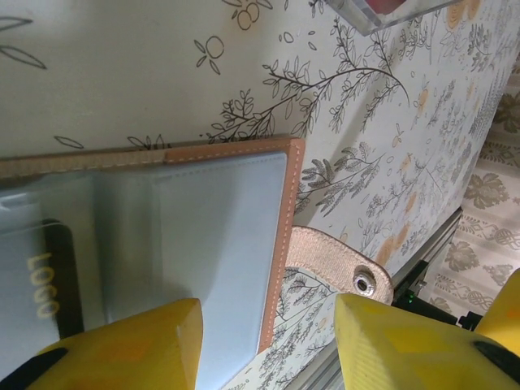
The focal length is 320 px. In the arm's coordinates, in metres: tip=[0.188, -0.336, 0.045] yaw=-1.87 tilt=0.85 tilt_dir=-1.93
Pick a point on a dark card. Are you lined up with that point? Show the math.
Dark card: pixel (49, 284)
Where the gripper would land if it went straight down: (224, 281)
Gap right in the image ≈ -0.044 m
Gap up in the image ≈ 0.030 m
Image right, in the arm's axes = (cos(yaw), sin(yaw)) = (cos(-1.87), sin(-1.87)) = (-0.295, -0.956)
Image up, in the arm's axes = (-sin(yaw), cos(yaw)) = (0.956, -0.295)
Move = gap right * image right + gap up * image up = -0.044 * (-0.295, -0.956) + 0.030 * (0.956, -0.295) = (0.042, 0.033) m
Target = tip + move = (0.188, -0.336) + (0.042, 0.033) = (0.230, -0.303) m
Length of the move = sqrt(0.042^2 + 0.033^2) = 0.053 m
Lined up (within 0.02 m)? 0.053 >= 0.02, so no
